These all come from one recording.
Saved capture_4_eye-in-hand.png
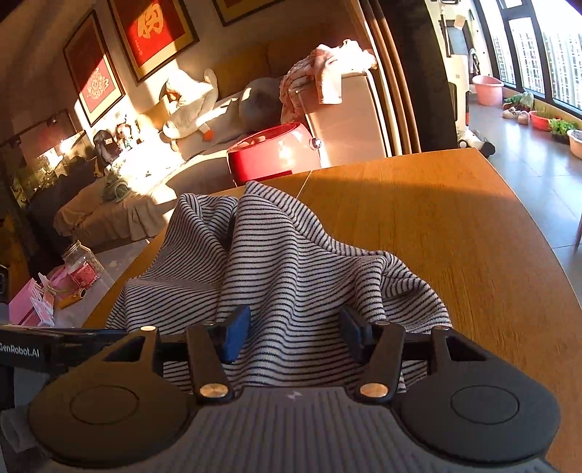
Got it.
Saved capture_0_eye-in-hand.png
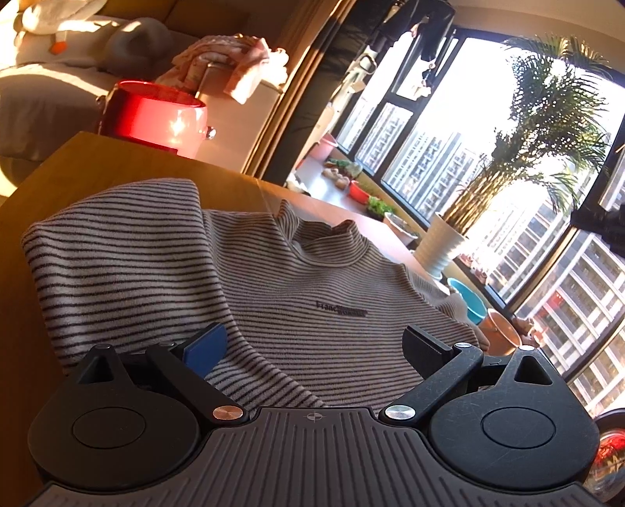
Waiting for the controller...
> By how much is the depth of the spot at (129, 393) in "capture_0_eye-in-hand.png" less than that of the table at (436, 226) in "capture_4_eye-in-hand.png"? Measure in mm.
165 mm.
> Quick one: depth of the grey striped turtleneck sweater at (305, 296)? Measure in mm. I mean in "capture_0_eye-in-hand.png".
220 mm.
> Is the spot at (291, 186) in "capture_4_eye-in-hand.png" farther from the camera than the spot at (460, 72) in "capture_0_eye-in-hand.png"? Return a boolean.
False
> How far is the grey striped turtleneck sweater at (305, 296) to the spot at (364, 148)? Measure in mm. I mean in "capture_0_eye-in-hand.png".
3572 mm.
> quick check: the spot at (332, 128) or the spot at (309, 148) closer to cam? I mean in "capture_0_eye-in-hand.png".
The spot at (309, 148).
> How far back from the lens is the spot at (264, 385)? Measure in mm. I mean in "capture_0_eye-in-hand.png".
128 mm.
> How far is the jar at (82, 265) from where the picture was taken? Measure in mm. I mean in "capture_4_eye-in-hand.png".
666 mm.
